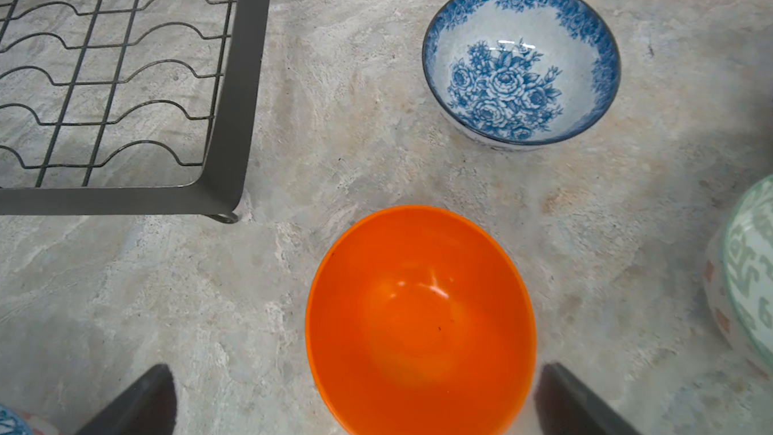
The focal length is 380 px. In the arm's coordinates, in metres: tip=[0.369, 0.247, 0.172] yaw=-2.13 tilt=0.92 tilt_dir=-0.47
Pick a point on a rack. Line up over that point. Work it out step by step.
Rack: at (260, 32)
Spot straight below the gripper: (382, 373)
Error right in the image ~ -0.086 m
Error up in the image ~ 0.227 m
Image right, in the arm's axes = (cos(yaw), sin(yaw)) = (cos(-2.13), sin(-2.13)) = (-0.531, -0.848)
Image up, in the arm's axes = (-sin(yaw), cos(yaw)) = (0.848, -0.531)
Move = error right * image right + error up * image up = -0.086 * (-0.531, -0.848) + 0.227 * (0.848, -0.531) = (0.238, -0.048) m
Goal = tip + move = (0.369, 0.247) + (0.238, -0.048) = (0.607, 0.199) m
Distance to move = sqrt(0.238**2 + (-0.048)**2) = 0.243 m
Lined up before moving (within 0.02 m)? 0.243 >= 0.02, so no
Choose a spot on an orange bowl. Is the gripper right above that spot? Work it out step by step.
Orange bowl: at (420, 335)
Spot straight below the gripper: (382, 373)
Error right in the image ~ 0.022 m
Error up in the image ~ 0.019 m
Image right, in the arm's axes = (cos(yaw), sin(yaw)) = (cos(-2.13), sin(-2.13)) = (-0.531, -0.848)
Image up, in the arm's axes = (-sin(yaw), cos(yaw)) = (0.848, -0.531)
Move = error right * image right + error up * image up = 0.022 * (-0.531, -0.848) + 0.019 * (0.848, -0.531) = (0.004, -0.029) m
Goal = tip + move = (0.369, 0.247) + (0.004, -0.029) = (0.373, 0.218) m
Distance to move = sqrt(0.004**2 + (-0.029)**2) = 0.029 m
Lined up (within 0.02 m)? 0.029 >= 0.02, so no
